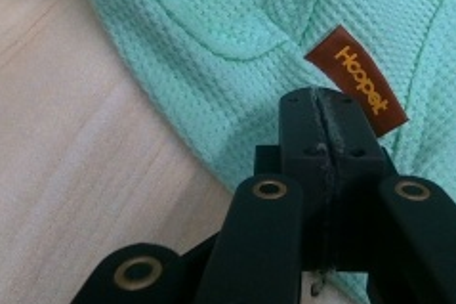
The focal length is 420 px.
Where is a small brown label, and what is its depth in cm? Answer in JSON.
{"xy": [342, 58], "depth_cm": 10.0}
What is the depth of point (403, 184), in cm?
7.3
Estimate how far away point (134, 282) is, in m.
0.055
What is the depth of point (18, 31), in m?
0.115
